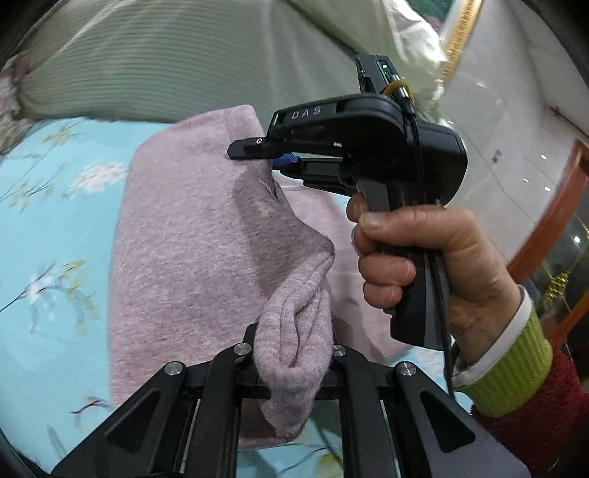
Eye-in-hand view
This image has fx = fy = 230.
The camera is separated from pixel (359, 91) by 39 cm.
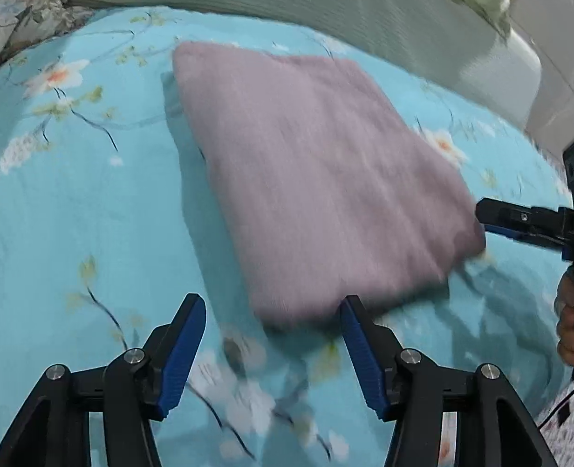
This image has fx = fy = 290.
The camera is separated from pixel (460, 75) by 55 cm.
